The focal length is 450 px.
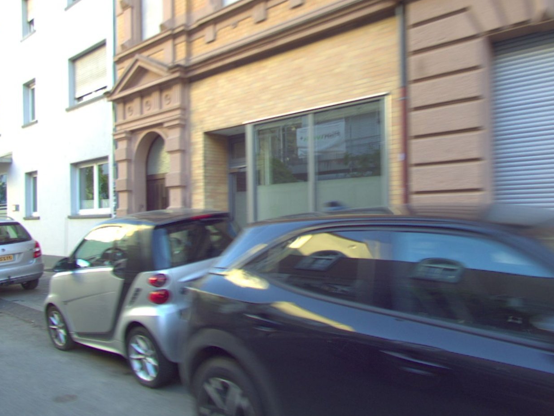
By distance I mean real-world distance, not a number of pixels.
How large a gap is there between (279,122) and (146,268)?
129 inches

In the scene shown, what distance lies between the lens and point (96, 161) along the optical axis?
38.6ft

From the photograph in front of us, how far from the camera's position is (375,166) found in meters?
12.4

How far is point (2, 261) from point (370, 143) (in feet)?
30.1

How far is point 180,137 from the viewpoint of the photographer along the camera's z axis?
8730mm

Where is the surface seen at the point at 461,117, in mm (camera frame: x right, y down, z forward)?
(2088, -990, 5052)

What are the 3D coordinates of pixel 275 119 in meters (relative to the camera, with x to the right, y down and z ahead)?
(-0.03, -1.39, 7.29)

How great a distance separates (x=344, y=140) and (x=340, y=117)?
19.7 ft

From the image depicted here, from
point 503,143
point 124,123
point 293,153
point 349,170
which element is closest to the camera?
point 503,143

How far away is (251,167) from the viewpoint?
301 inches

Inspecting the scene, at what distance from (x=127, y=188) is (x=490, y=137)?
761 centimetres

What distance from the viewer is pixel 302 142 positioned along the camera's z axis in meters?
12.0

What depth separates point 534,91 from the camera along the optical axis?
4849 millimetres

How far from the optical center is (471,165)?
16.3 ft

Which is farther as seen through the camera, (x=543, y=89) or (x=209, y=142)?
(x=209, y=142)

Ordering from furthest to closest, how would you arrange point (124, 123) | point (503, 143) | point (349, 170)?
point (349, 170) > point (124, 123) > point (503, 143)

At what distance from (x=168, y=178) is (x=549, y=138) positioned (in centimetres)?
723

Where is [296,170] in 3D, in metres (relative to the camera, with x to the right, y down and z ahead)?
(0.50, -0.96, 11.75)

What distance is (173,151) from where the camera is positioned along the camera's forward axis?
28.9 ft

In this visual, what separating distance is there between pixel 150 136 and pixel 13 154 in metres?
8.30

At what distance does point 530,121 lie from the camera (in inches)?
191

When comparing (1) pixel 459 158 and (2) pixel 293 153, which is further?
(2) pixel 293 153
